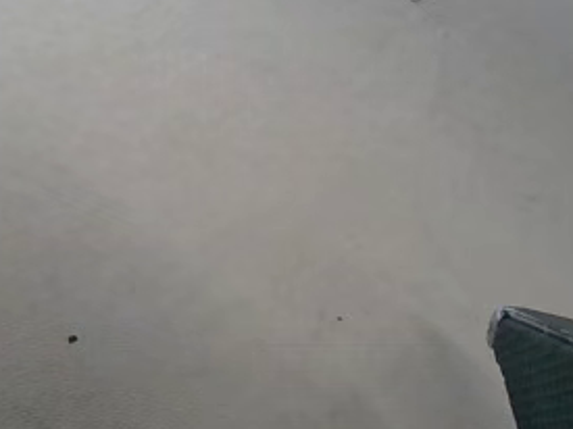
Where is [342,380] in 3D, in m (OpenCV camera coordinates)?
(0.007, 0.023, 0.114)

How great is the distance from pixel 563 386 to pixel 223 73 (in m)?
0.083

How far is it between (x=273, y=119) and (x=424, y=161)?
0.026 metres

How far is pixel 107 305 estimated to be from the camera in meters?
0.114

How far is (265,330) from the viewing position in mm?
117

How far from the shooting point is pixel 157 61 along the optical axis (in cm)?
14.9

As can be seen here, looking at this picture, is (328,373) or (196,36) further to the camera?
(196,36)

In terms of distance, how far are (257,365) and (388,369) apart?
0.060ft

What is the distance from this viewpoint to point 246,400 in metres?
0.109

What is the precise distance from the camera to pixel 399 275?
12.7 centimetres

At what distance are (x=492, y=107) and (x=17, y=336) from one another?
0.310 ft

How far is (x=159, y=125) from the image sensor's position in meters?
0.139

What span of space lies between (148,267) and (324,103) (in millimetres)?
48

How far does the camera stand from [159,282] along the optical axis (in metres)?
0.119

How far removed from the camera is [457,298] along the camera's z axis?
0.126 metres

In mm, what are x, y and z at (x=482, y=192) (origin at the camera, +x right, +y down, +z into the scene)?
(31, -3, 143)

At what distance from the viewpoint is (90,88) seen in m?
0.141

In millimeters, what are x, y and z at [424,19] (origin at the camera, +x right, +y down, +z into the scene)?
(26, -37, 171)
